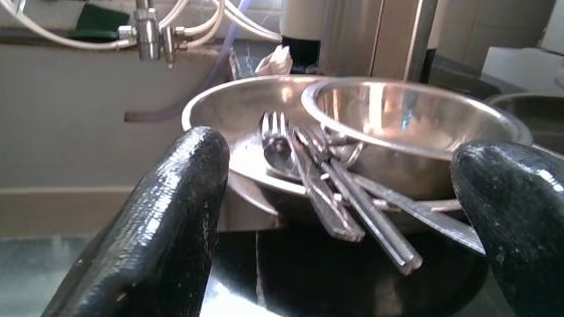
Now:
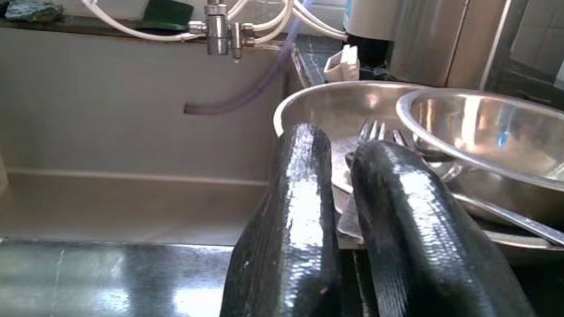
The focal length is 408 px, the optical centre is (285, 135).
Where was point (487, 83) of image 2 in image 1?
[409, 75]
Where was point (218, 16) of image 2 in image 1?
[148, 21]
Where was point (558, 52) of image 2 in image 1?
[483, 49]
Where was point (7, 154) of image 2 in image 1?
out of view
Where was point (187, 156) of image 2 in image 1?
[131, 166]
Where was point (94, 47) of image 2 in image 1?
[25, 58]
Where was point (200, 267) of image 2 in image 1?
hidden
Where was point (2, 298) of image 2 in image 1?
out of view
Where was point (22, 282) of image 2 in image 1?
out of view
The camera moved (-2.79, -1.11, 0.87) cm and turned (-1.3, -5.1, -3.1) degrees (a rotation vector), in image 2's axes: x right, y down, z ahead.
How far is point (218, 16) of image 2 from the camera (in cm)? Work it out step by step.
Same point in image 1: (148, 21)
Lens distortion: small
Without the rotation = (148, 21) rotated by (1.3, 5.1, 3.1) degrees = (193, 8)
Shift in x = 193 - 218 = -25 px
Pixels from centre = 193 - 285 = -92 px
Depth = (focal length * move right - pixels from centre * move ahead) / shift = (408 * (-2.79) - (-92) * 0.87) / (-25) = (-1138.32 - (-80.04)) / (-25) = -1058.28 / (-25) = 42.3 cm
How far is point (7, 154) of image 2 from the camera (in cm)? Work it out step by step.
Same point in image 1: out of view, so can't triangulate
Depth: about 58.2 cm
